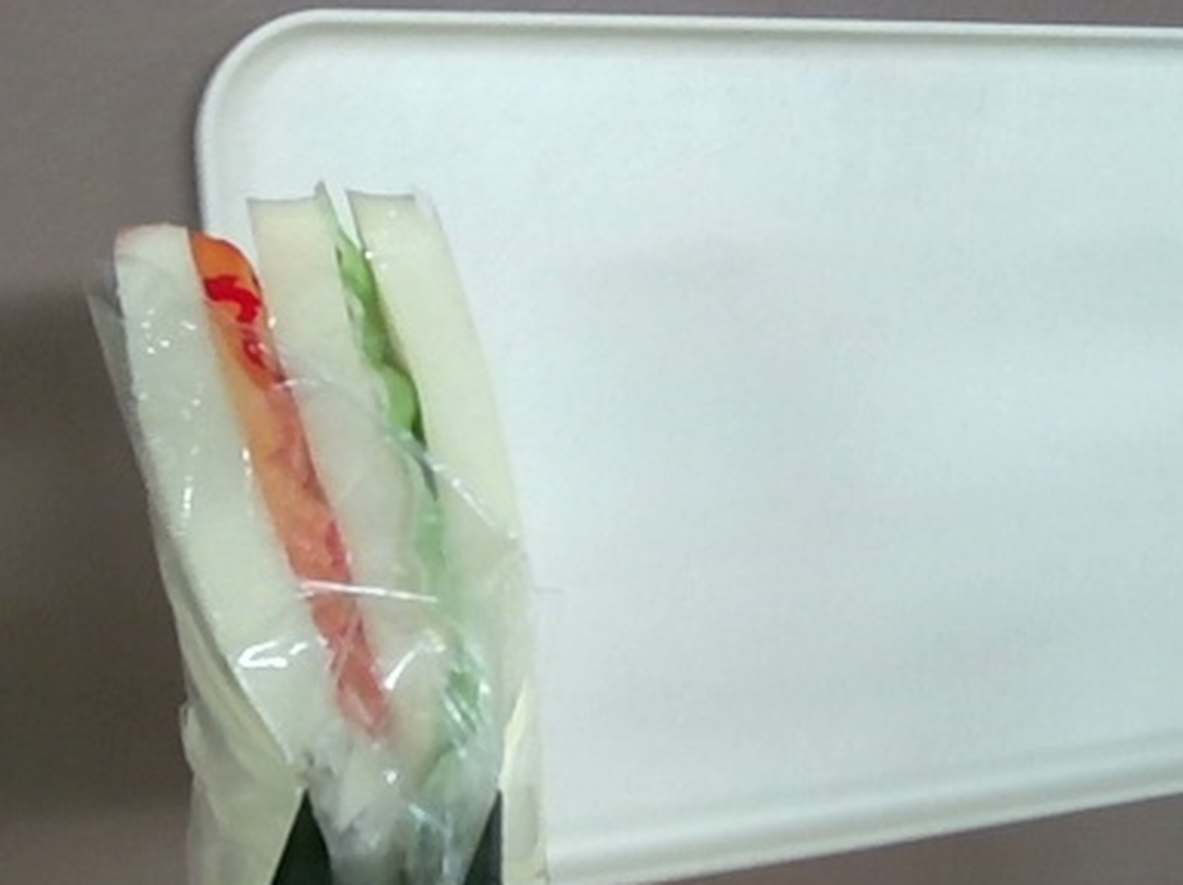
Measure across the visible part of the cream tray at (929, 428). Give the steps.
Physical span ~ 27.4 cm
Edge pixels: (775, 863), (793, 21)
Apparent span = sqrt((793 - 775)**2 + (863 - 21)**2) = 842 px
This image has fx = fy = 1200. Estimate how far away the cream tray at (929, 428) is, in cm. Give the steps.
Distance = focal length * physical span / apparent span = 1200 * 27.4 / 842 = 39.0 cm
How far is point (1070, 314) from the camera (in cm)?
39.0
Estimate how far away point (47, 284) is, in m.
0.312
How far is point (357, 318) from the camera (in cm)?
17.1
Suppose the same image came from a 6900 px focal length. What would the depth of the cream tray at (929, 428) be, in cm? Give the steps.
Distance = focal length * physical span / apparent span = 6900 * 27.4 / 842 = 224.5 cm
